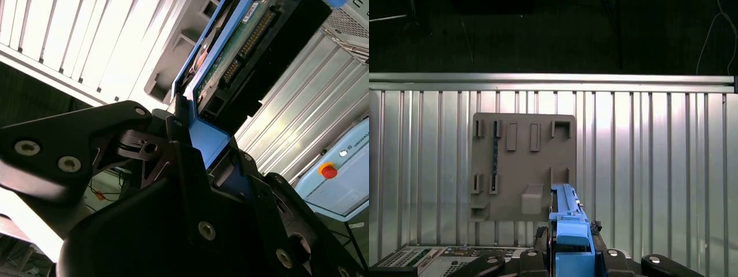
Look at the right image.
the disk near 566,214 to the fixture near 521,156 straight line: 313 millimeters
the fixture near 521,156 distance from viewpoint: 458 millimeters
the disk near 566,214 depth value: 154 millimeters
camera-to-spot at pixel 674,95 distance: 478 millimeters
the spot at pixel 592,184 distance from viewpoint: 471 millimeters
